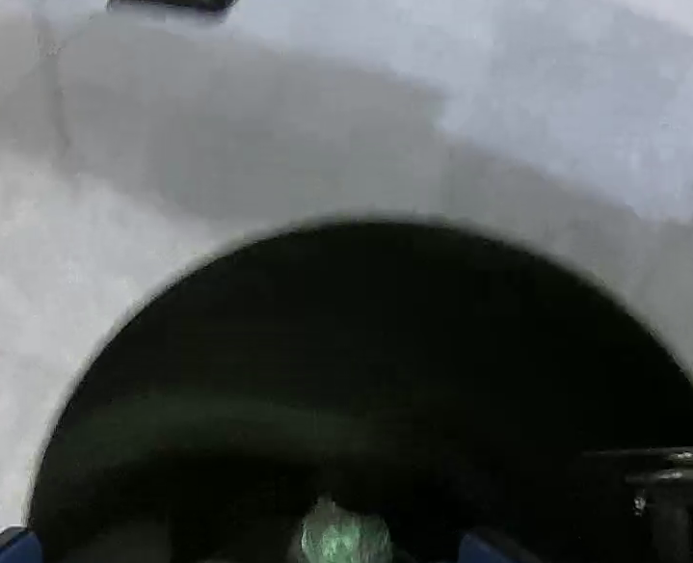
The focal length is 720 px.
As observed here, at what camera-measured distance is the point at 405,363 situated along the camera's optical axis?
30.9cm

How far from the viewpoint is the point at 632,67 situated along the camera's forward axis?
0.836 metres

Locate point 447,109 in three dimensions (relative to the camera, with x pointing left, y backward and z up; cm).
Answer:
(-10.5, -71.5, 17.5)

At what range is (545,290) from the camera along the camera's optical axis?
0.814 ft

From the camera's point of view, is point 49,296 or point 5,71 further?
point 5,71

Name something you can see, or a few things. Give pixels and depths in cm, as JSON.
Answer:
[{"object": "round black trash bin", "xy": [355, 332], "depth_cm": 29.0}, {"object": "crumpled green-silver wad", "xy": [341, 549], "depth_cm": 38.5}]

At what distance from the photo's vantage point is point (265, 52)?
2.390ft

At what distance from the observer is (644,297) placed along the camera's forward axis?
24.06 inches

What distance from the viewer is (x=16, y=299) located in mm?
511

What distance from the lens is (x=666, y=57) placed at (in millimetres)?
871

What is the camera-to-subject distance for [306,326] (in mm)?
277

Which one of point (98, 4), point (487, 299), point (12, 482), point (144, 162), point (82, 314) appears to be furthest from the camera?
point (98, 4)

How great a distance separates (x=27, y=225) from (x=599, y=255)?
1.640 ft

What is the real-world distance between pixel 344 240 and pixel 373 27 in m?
0.612

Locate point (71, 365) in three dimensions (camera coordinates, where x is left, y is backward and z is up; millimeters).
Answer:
(196, -485, -58)

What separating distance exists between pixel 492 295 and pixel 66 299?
1.210 ft

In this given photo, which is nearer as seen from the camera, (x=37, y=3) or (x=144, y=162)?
(x=144, y=162)

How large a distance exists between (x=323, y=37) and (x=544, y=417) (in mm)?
582
